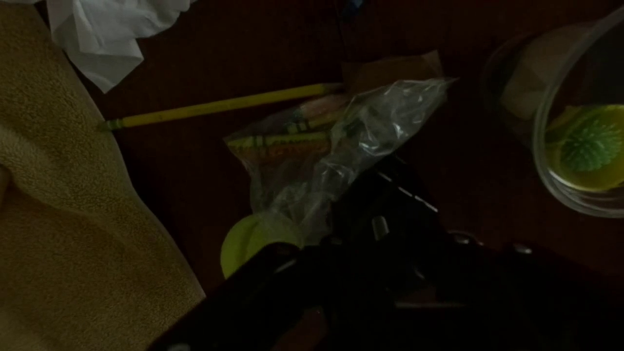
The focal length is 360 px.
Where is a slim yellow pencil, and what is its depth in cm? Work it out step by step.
Position in the image: (317, 89)
Opposite edges: (100, 126), (342, 85)
Span in the image = √((342 − 100)² + (126 − 85)²) = 245 px
Actual span ≈ 17.4 cm
Depth = focal length × actual span ÷ span in the image = 360 × 17.4 ÷ 245 = 25.6 cm
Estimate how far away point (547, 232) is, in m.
0.297
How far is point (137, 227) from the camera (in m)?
0.278
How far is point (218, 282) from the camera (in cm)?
32.1
